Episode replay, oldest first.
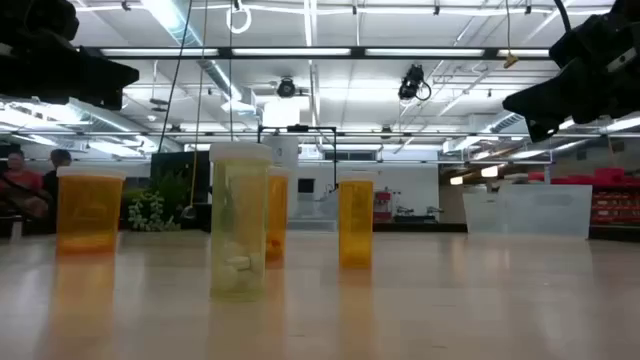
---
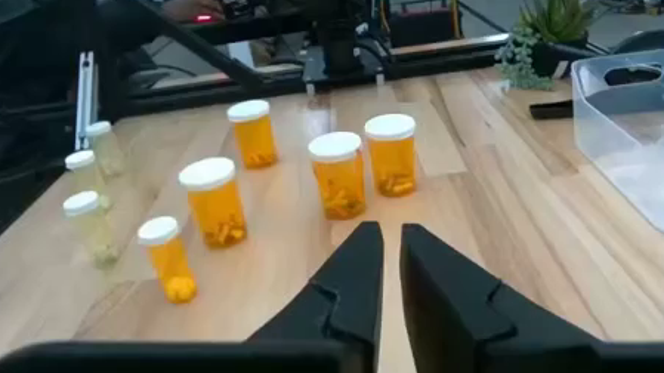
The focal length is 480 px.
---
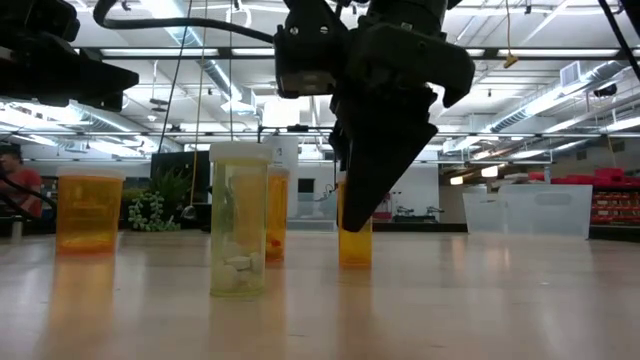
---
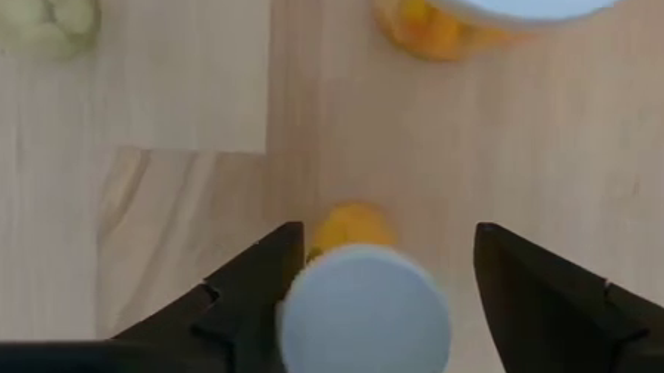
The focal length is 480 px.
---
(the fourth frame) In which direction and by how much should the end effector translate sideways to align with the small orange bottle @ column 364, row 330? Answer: 9 millimetres to the left
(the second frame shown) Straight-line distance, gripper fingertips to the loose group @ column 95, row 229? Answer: 361 millimetres
